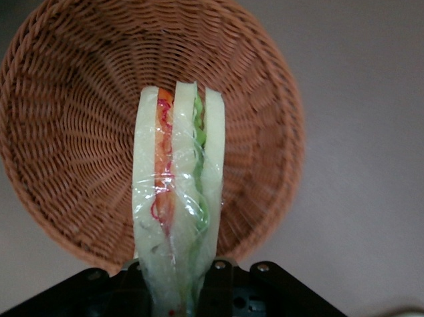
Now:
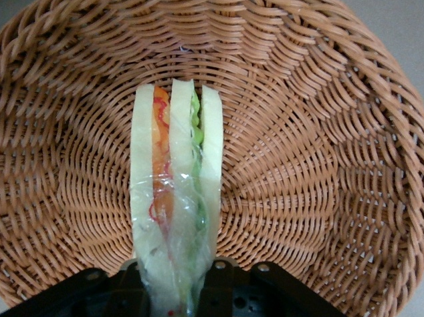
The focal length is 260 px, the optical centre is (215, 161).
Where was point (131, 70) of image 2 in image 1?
[127, 39]
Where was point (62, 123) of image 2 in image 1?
[73, 68]
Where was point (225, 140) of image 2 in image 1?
hidden
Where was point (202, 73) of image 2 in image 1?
[173, 48]
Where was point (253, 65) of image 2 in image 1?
[206, 48]
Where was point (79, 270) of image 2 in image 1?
on the gripper
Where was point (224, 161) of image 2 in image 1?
hidden
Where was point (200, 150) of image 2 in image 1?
moved
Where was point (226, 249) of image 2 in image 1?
hidden
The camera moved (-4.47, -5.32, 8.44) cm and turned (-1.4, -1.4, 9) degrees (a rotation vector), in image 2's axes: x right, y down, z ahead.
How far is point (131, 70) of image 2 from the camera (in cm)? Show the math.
Match in image 1: (127, 39)
Lens distortion: small
Corrected for the turn = (127, 39) rotated by (1.4, 1.4, -9) degrees = (115, 47)
Shift in y = 47 - 70 = -23 px
Pixels from centre = 47 - 161 = -114 px
Depth = (focal length * move down - pixels from centre * move ahead) / shift = (260 * (-5.32) - (-114) * 8.44) / (-23) = (-1383.2 - (-962.16)) / (-23) = -421.04 / (-23) = 18.3 cm
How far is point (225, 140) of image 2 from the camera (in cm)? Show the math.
Match in image 1: hidden, so can't triangulate
Estimated depth ~ 18.9 cm
